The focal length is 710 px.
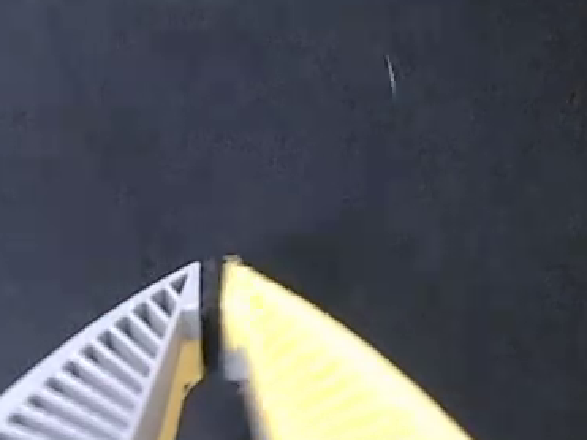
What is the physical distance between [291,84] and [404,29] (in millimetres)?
28

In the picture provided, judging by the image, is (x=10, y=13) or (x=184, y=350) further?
(x=10, y=13)

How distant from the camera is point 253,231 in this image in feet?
0.491

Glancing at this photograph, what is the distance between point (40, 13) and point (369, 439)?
0.381 ft

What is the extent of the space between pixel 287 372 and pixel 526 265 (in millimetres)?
70

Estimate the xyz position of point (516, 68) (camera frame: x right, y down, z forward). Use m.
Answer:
(0.048, -0.033, 0.156)

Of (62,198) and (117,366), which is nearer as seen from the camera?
(117,366)

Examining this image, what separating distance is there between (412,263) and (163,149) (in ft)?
0.189

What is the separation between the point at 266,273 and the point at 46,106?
59 mm

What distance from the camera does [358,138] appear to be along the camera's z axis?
15.3cm

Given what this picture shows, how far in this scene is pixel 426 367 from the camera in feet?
0.483

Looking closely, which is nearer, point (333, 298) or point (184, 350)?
point (184, 350)

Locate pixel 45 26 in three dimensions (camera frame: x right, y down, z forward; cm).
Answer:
(-5.5, -4.3, 15.3)

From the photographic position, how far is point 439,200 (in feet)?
0.497

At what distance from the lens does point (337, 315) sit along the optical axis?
148mm

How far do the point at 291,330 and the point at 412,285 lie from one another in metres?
0.046

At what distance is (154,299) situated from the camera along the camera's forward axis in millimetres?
117

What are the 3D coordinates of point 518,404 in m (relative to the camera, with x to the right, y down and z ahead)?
(0.044, 0.036, 0.147)

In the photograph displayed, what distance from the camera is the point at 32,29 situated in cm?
15.3

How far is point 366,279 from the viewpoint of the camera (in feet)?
0.489

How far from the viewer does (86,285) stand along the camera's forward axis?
147 millimetres
